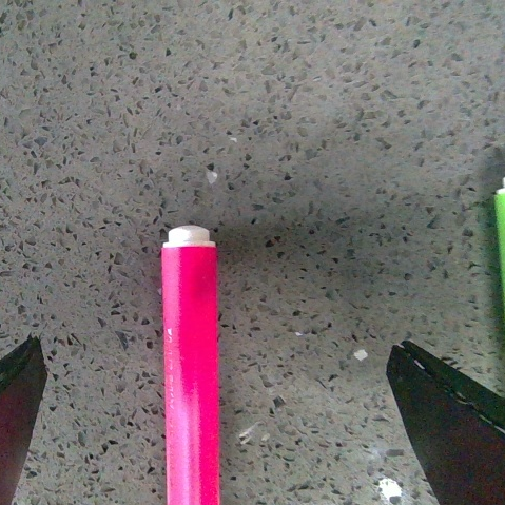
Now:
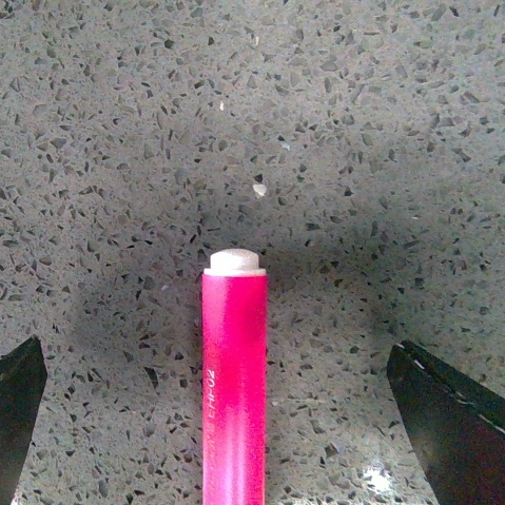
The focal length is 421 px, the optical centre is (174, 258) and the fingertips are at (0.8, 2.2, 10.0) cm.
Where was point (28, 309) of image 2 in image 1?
[16, 283]
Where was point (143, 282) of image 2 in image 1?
[114, 257]
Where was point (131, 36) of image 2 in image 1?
[101, 50]
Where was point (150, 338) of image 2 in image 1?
[120, 306]
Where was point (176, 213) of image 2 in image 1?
[141, 198]
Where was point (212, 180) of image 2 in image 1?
[171, 169]
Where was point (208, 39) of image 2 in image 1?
[165, 51]
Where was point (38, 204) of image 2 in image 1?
[24, 193]
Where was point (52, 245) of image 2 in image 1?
[36, 227]
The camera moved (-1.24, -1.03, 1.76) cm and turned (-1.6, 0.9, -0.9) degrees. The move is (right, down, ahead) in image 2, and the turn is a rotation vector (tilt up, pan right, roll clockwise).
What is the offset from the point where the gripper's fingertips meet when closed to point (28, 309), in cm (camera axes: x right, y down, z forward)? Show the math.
Same point in image 1: (16, 283)
Lens distortion: small
Without the rotation = (16, 283) rotated by (1.6, -0.9, 0.9) degrees = (8, 269)
Disparity in y = 269 - 309 = -40 px
Pixels from centre = 269 - 258 = 11 px
Depth = (focal length · move down - pixels from centre · move ahead) / disparity = (421 · (-1.03) - 11 · 1.76) / (-40) = (-433.63 - 19.36) / (-40) = -452.99 / (-40) = 11.3 cm
Right of the camera = (x - centre x) · depth / focal length = (28 - 174) · 11.3 / 421 = -3.9 cm
Down from the camera = (y - centre y) · depth / focal length = (309 - 258) · 11.3 / 421 = 1.4 cm
From the fingertips = (right, down, depth) - fingertips = (-3.9, 1.4, 11.3) - (0.8, 2.2, 10.0) = (-4.7, -0.8, 1.3) cm
Between the fingers? no
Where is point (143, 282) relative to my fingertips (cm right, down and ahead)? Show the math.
Same point in image 1: (114, 257)
Lens distortion: small
Without the rotation = (114, 257) rotated by (1.6, -0.9, 0.9) degrees = (107, 244)
Disparity in y = 244 - 282 = -38 px
Pixels from centre = 244 - 258 = -14 px
Depth = (focal length · move down - pixels from centre · move ahead) / disparity = (421 · (-1.03) - (-14) · 1.76) / (-38) = (-433.63 - (-24.64)) / (-38) = -408.99 / (-38) = 10.8 cm
Right of the camera = (x - centre x) · depth / focal length = (143 - 174) · 10.8 / 421 = -0.8 cm
Down from the camera = (y - centre y) · depth / focal length = (282 - 258) · 10.8 / 421 = 0.6 cm
From the fingertips = (right, down, depth) - fingertips = (-0.8, 0.6, 10.8) - (0.8, 2.2, 10.0) = (-1.6, -1.6, 0.8) cm
Between the fingers? maybe
